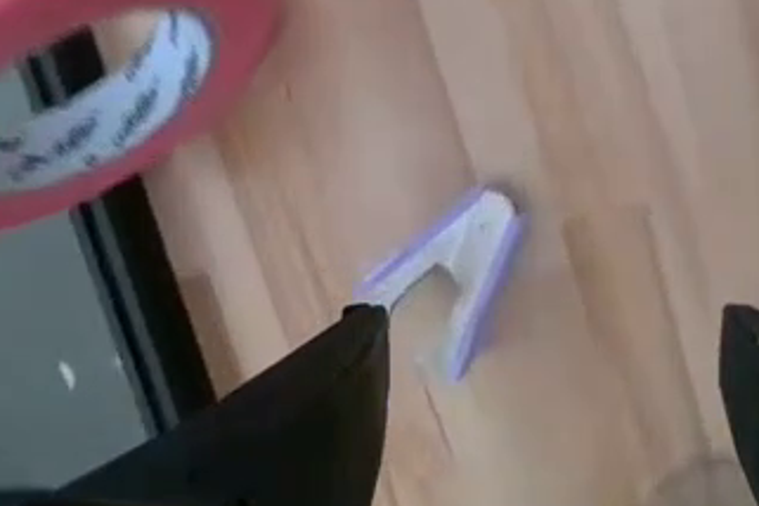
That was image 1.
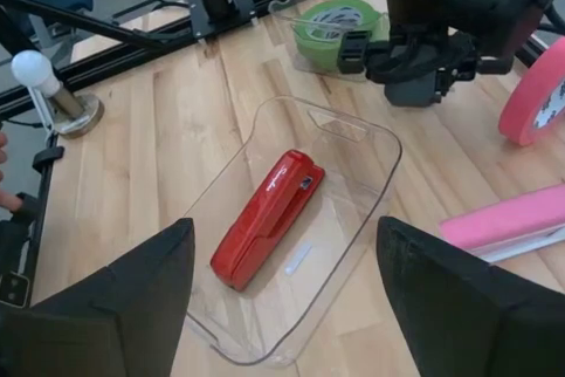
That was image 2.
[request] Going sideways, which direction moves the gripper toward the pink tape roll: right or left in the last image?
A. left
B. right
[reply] B. right
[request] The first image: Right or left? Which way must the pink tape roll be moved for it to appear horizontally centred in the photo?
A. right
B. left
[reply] A. right
